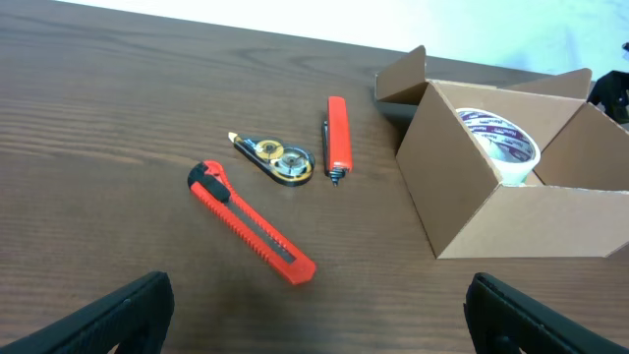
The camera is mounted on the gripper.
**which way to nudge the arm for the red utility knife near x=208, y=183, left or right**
left

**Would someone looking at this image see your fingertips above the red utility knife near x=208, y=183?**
no

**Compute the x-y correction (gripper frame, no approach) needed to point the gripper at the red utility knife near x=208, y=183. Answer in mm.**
94 left and 54 down

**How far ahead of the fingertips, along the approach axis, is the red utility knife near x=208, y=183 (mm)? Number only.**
176

